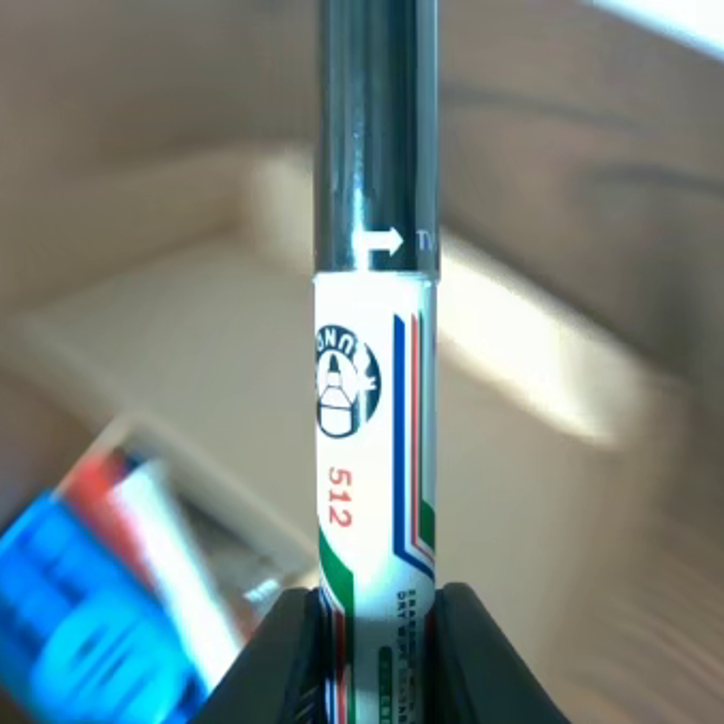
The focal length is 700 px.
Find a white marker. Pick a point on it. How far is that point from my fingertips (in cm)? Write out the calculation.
Where the fingertips would meet: at (379, 637), depth ≈ 9.5 cm
White marker: at (380, 178), depth ≈ 7.2 cm
Ahead = object depth − fingertip depth = 7.2 − 9.5 = -2.3 cm
Right of the fingertips ≈ 0.0 cm
Down from the fingertips ≈ -5.6 cm
Straight-line distance = √(ahead² + right² + down²) = √((-2.3)² + 0.0² + (-5.6)²) = 6.1 cm
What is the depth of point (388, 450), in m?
0.073
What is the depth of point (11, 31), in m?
0.371
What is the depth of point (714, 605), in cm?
27.6
